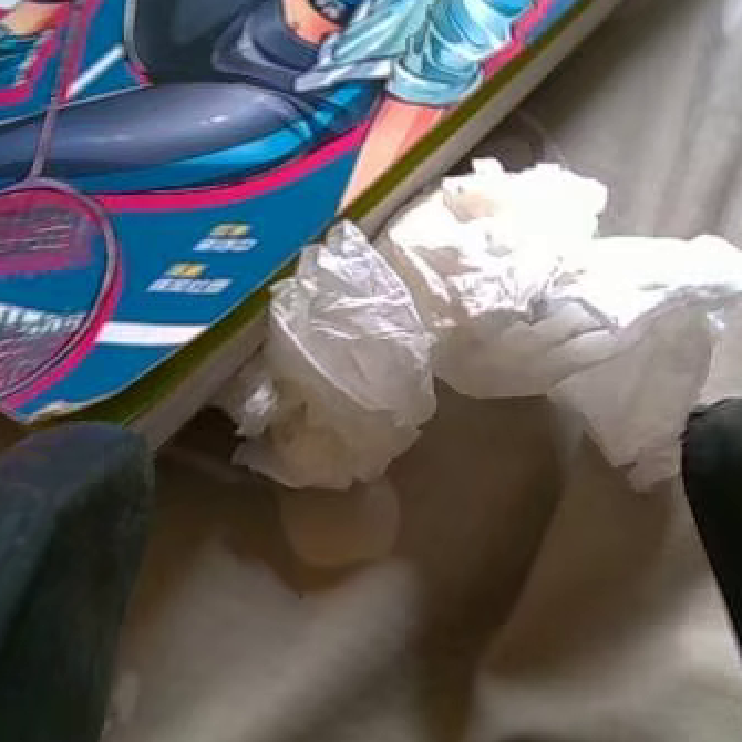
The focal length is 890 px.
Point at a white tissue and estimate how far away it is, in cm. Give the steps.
Position in the image: (497, 293)
Opposite edges: (271, 323), (721, 326)
Size in pixels = sqrt((721 - 271)^2 + (326 - 323)^2) = 450 px
Physical size: about 7.2 cm
Depth = focal length * physical size / size in pixels = 890 * 7.2 / 450 = 14.2 cm
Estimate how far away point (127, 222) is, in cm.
15.6
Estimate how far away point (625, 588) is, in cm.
14.0
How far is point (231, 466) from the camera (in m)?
0.151
